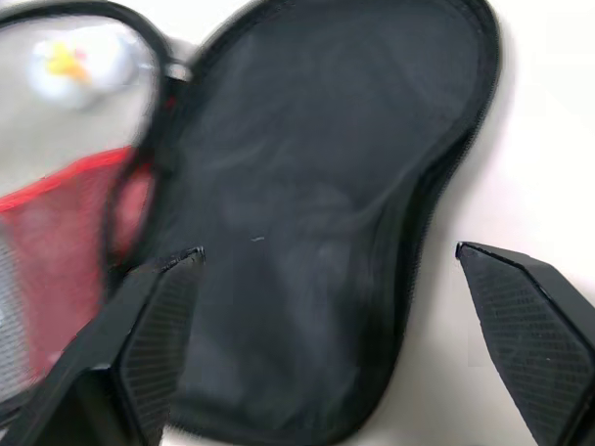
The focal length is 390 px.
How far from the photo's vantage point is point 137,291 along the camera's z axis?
7.2 centimetres

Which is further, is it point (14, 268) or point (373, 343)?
point (14, 268)

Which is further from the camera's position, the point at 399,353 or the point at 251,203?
the point at 251,203

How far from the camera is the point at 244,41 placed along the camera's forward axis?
0.239m

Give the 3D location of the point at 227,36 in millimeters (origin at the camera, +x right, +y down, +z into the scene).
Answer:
(-45, -120, 246)

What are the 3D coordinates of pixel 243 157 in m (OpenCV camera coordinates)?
(-0.027, -0.032, 0.192)

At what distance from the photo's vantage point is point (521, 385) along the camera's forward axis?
0.249 feet

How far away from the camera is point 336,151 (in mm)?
177

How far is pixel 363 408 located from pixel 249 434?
38mm

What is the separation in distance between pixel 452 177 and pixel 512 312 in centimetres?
8.3

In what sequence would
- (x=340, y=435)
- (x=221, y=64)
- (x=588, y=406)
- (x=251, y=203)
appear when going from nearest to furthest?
(x=588, y=406) < (x=340, y=435) < (x=251, y=203) < (x=221, y=64)

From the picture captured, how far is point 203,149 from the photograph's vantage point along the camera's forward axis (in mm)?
205

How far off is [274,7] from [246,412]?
235mm

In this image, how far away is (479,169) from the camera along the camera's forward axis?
5.99 inches

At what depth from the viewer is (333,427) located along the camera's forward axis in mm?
117

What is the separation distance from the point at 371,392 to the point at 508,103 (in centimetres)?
13.3

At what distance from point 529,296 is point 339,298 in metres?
0.070

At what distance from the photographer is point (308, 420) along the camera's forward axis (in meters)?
0.120

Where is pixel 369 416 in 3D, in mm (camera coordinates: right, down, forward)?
(22, 59, 117)

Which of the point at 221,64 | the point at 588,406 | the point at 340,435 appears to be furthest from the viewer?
the point at 221,64

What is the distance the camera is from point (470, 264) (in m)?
0.100

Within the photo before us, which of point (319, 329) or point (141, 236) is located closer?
point (319, 329)

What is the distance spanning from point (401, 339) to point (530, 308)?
0.057 meters
